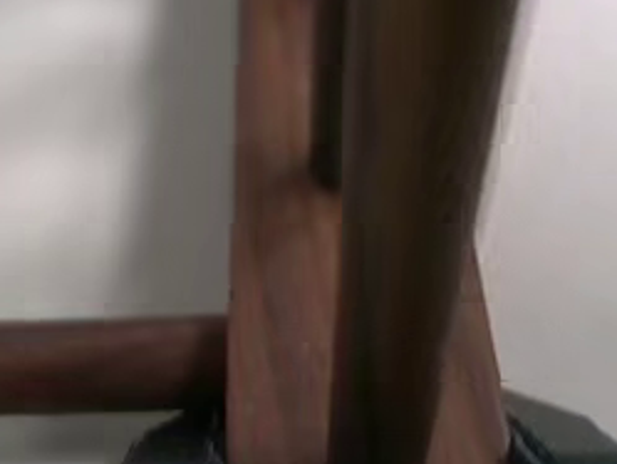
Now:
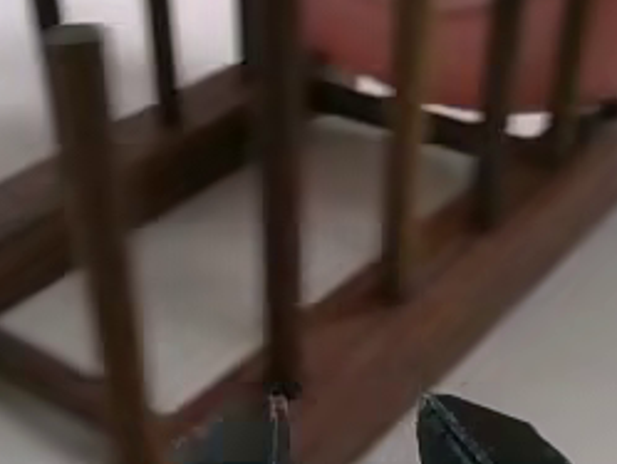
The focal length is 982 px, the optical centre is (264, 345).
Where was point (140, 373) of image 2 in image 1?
moved
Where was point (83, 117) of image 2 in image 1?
moved
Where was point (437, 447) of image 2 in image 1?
on the gripper
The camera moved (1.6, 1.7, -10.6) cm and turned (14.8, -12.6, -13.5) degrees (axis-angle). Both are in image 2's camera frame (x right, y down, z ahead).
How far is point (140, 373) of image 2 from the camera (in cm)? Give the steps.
In image 1: it moved, so can't triangulate
Estimated depth ≈ 15.3 cm
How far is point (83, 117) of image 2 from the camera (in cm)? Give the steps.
In image 1: it moved, so can't triangulate
Estimated depth ≈ 12.7 cm
